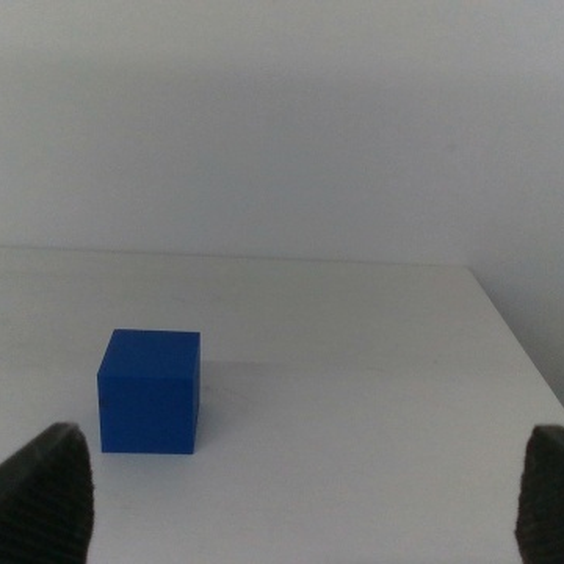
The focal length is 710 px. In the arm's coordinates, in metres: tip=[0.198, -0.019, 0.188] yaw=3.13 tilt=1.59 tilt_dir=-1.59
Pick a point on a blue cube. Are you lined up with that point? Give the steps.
Blue cube: at (151, 392)
Spot straight below the gripper: below the picture
Error right in the picture: about -0.067 m
Error up in the picture: about 0.232 m
Picture right, in the arm's axes = (cos(yaw), sin(yaw)) = (cos(3.13), sin(3.13)) = (-1.000, 0.012)
Picture up, in the arm's axes = (-sin(yaw), cos(yaw)) = (-0.012, -1.000)
Move = error right * picture right + error up * picture up = -0.067 * (-1.000, 0.012) + 0.232 * (-0.012, -1.000) = (0.064, -0.233) m
Goal = tip + move = (0.198, -0.019) + (0.064, -0.233) = (0.262, -0.252) m
Length of the move = sqrt(0.064^2 + (-0.233)^2) = 0.242 m
Lined up (within 0.02 m)? 0.242 >= 0.02, so no
